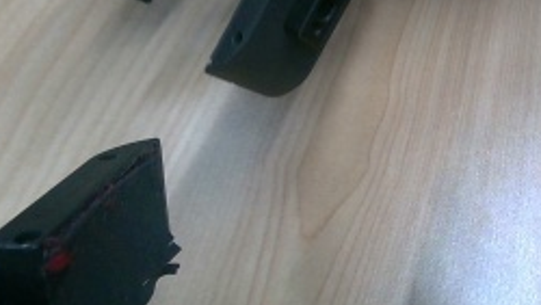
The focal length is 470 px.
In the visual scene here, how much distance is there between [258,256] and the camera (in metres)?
0.147

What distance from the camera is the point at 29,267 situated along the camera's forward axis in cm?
6.4

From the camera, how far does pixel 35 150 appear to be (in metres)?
0.176

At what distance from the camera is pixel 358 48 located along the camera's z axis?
0.187 meters

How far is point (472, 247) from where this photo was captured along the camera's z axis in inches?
5.57

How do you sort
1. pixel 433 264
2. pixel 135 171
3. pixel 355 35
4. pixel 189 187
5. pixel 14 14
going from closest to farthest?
pixel 135 171
pixel 433 264
pixel 189 187
pixel 355 35
pixel 14 14

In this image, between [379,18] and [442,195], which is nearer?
[442,195]

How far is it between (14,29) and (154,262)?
16.0 centimetres

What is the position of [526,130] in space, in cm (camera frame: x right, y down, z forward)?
(9.3, -0.8, 16.1)

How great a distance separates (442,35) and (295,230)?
0.104 m

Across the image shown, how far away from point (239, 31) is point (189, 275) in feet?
0.256

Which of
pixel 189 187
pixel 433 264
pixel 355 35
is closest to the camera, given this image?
pixel 433 264

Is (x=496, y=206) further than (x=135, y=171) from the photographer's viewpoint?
Yes

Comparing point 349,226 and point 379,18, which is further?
point 379,18

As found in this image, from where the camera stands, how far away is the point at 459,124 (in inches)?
6.50

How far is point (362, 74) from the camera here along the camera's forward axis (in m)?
0.180

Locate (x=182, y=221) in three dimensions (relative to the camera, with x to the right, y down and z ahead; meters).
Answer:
(-0.028, 0.022, 0.156)

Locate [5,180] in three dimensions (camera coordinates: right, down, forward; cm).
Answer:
(-8.9, 1.0, 17.0)

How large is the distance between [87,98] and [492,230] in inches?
6.01

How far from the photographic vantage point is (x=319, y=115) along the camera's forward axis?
0.565 ft

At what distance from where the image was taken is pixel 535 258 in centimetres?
13.7

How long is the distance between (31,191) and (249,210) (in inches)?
2.91
